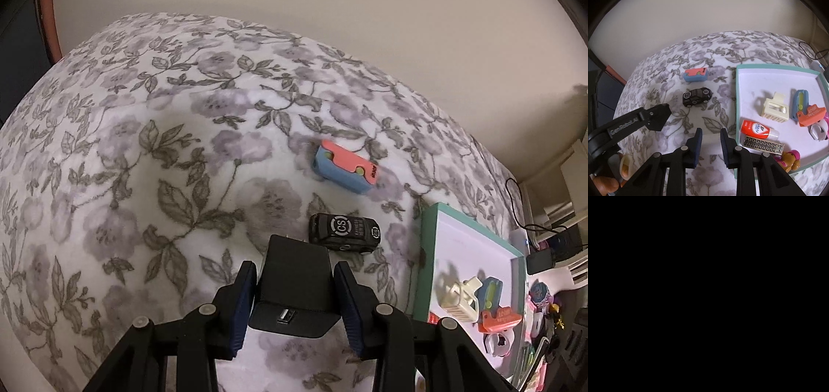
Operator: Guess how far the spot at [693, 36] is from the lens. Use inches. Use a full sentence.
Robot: The photo places the spot at [693, 36] at a depth of 15.9 in.
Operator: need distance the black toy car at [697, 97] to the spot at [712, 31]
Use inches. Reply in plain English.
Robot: Straight-line distance, the black toy car at [697, 97] to the spot at [712, 31]: 15.7 in.
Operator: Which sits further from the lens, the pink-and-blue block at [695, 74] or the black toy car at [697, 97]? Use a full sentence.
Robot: Seen from the camera, of the black toy car at [697, 97] and the pink-and-blue block at [695, 74] the further one is the pink-and-blue block.
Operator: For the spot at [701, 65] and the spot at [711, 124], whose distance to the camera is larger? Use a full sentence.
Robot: Between the spot at [701, 65] and the spot at [711, 124], the object deeper in the scene is the spot at [701, 65].
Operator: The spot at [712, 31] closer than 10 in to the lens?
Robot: No.
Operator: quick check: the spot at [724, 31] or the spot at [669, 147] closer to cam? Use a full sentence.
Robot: In this photo, of the spot at [724, 31] and the spot at [669, 147], the one closer to the camera is the spot at [669, 147].
